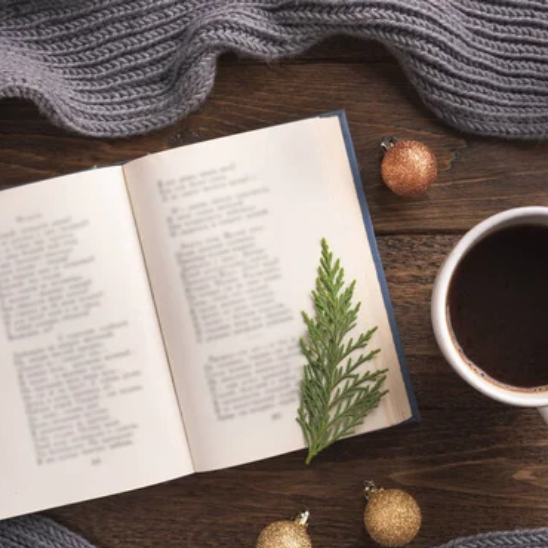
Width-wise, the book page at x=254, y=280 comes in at 11.2 centimeters.
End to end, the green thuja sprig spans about 10.4 centimeters.
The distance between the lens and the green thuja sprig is 68.5 centimeters.
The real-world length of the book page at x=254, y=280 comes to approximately 16.4 centimeters.
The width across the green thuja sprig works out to 4.0 centimeters.
